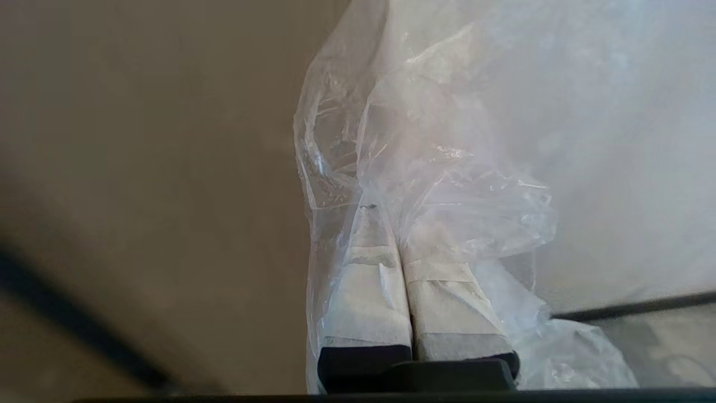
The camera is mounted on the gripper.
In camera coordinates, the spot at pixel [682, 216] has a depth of 585 millimetres.
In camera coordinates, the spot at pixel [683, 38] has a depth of 354 millimetres.
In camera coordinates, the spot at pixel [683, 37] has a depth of 354 millimetres.
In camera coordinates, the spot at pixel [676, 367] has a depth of 762 millimetres.
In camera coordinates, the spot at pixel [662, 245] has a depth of 648 millimetres.
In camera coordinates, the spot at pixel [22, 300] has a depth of 265 millimetres.
